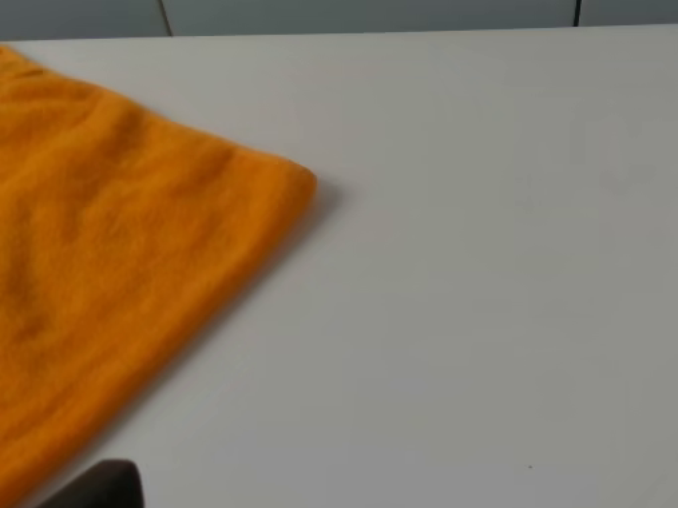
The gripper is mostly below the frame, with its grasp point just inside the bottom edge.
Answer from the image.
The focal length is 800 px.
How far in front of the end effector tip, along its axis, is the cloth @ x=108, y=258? 12.5 in along the approach axis.
